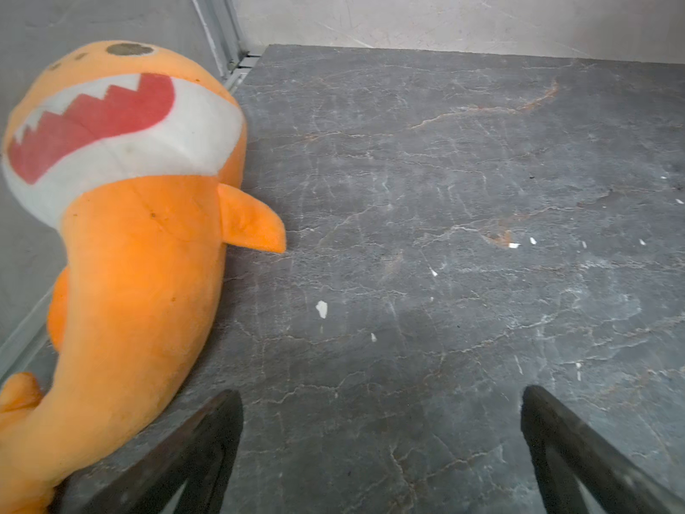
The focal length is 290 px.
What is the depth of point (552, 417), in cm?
8.0
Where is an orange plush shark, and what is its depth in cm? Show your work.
Pixel: (123, 145)
Edge pixels: (127, 440), (153, 46)
Span in pixels = √((153 - 127)² + (440 - 46)²) = 395 px
True span ≈ 18.7 cm
Distance = focal length · true span / span in pixels = 290 · 18.7 / 395 = 13.7 cm
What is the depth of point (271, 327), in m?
0.162
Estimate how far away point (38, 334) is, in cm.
16.2
